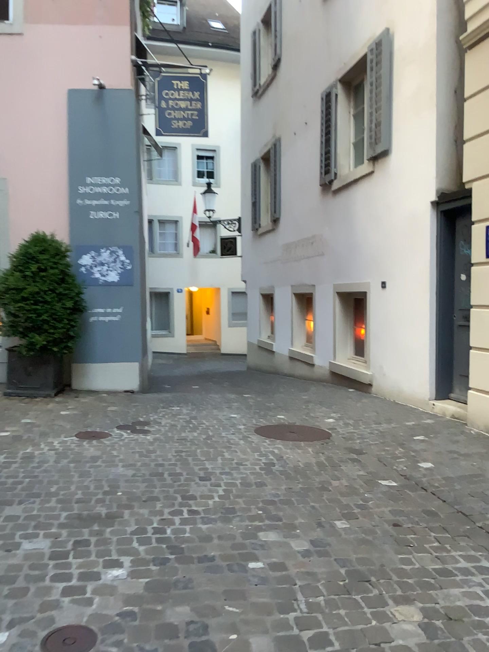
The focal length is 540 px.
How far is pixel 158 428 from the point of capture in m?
4.91

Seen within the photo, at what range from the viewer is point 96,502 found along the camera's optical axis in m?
3.02

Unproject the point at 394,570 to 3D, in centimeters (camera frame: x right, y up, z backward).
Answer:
(68, -113, -242)

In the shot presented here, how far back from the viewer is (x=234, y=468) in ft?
12.3

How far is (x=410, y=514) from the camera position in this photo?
3.04 meters

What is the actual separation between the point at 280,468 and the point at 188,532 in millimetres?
1208

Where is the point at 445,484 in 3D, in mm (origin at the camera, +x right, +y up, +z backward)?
(1325, -1081, -3533)

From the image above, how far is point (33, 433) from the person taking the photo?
451 cm

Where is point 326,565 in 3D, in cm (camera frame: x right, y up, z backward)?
(37, -111, -244)

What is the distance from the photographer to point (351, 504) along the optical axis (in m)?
3.15

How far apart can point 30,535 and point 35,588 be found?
0.50 meters

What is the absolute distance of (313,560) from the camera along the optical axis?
2477 mm

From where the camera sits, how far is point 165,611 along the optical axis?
80.0 inches

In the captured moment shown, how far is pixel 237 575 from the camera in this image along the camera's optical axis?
7.58ft
